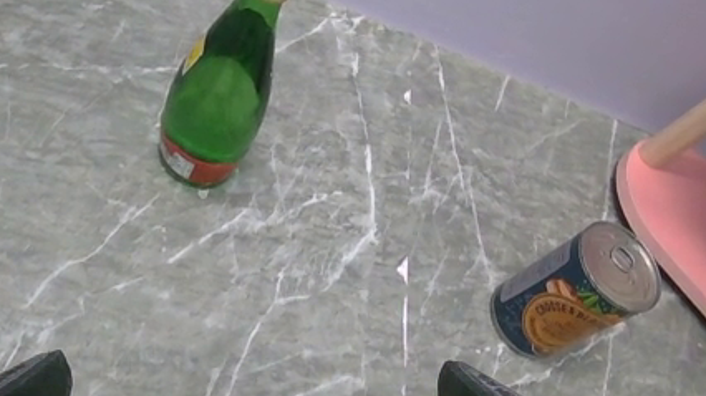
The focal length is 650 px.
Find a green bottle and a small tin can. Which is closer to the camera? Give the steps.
Green bottle: pixel (221, 88), depth ≈ 41.7 cm
Small tin can: pixel (594, 282), depth ≈ 45.9 cm
Depths: 41.7 < 45.9
Closer: green bottle
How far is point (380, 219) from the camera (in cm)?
55.5
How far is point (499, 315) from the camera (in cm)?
54.4
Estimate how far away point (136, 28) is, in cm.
54.6
